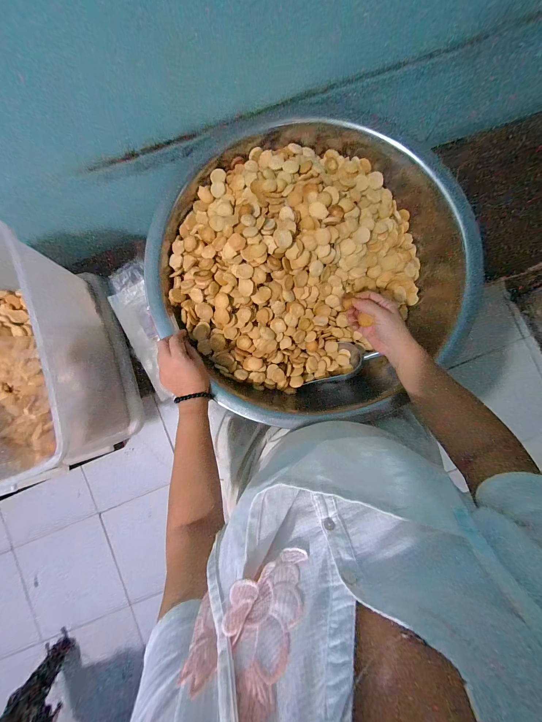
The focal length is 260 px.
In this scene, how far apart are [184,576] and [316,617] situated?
18.6cm

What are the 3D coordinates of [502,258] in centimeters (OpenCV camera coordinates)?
(38.4, -17.0, 43.6)

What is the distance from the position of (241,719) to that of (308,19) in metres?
0.942

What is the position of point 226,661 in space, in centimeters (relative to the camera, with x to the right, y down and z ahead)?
(-3.0, 20.5, 17.9)

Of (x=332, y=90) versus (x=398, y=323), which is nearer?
(x=398, y=323)

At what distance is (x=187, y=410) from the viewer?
1.452 feet

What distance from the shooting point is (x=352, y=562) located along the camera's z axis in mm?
206

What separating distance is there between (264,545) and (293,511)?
0.044 meters

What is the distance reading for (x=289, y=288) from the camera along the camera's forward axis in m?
0.563

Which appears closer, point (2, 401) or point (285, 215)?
point (285, 215)

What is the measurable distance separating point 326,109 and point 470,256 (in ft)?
1.449

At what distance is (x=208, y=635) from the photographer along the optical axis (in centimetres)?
19.7

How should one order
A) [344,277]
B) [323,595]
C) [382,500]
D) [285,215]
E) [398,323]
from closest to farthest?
[323,595] < [382,500] < [398,323] < [285,215] < [344,277]

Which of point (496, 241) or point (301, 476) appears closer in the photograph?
point (301, 476)

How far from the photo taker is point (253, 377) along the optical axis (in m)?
0.588

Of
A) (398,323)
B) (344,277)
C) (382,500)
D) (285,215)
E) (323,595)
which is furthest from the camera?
(344,277)

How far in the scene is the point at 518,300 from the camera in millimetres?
408

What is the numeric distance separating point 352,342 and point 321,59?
1.905 feet

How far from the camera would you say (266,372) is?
0.604m

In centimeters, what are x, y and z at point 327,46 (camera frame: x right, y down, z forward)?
(10.9, -60.8, 50.7)

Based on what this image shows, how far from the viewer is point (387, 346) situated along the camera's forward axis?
1.480 ft

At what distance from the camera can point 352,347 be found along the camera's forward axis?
649 mm

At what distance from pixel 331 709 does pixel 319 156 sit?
2.624 feet
